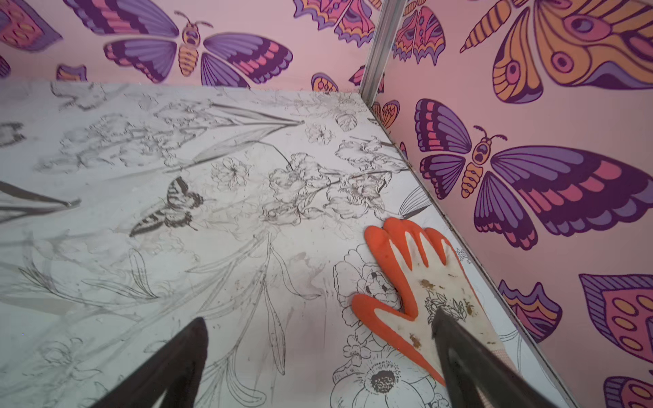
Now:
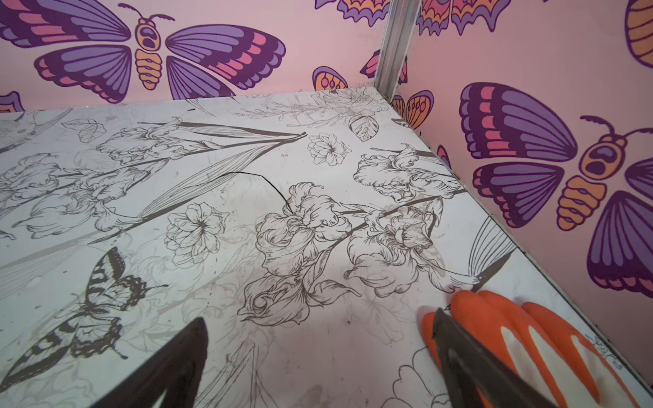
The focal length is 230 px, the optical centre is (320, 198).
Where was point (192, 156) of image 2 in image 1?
[223, 127]
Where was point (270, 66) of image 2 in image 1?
[280, 68]
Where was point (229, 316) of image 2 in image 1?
[254, 218]
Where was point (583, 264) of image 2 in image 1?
[472, 218]
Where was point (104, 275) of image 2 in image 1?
[176, 190]
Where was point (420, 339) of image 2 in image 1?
[363, 240]
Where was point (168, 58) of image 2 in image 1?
[203, 54]
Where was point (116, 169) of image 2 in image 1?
[171, 130]
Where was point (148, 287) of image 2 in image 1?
[204, 199]
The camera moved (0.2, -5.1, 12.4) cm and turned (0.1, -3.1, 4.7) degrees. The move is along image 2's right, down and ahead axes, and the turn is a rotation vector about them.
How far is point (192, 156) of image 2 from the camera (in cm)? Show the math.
Same point in image 1: (223, 127)
Lens distortion: small
Without the rotation = (223, 127) rotated by (-0.1, 3.1, -4.7) degrees = (232, 136)
Parallax in x = 232 - 192 = 40 px
Pixels from centre = 232 - 320 = -88 px
Depth = (focal length * move right - pixels from centre * move ahead) / parallax = (230 * 0.2 - (-88) * 12.4) / 40 = (46 - (-1091.2)) / 40 = 1137.2 / 40 = 28.4 cm
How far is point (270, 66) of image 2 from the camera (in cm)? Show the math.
Same point in image 1: (280, 68)
Lens distortion: small, but non-square pixels can throw off triangulation
Estimated depth: about 40.1 cm
